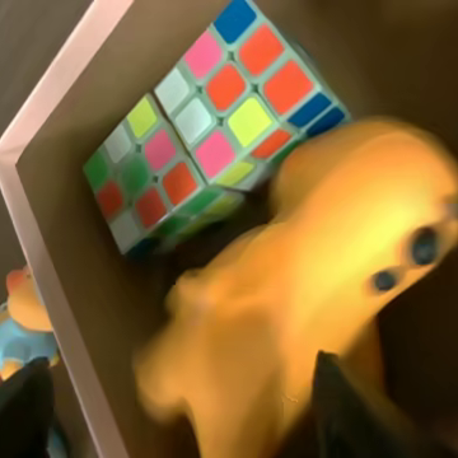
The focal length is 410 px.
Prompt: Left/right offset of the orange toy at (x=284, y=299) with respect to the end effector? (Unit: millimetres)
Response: right by 38 millimetres

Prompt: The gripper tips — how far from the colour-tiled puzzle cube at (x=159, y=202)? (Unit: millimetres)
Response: 106 millimetres

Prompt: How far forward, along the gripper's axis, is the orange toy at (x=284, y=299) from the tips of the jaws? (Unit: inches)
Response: 2 inches

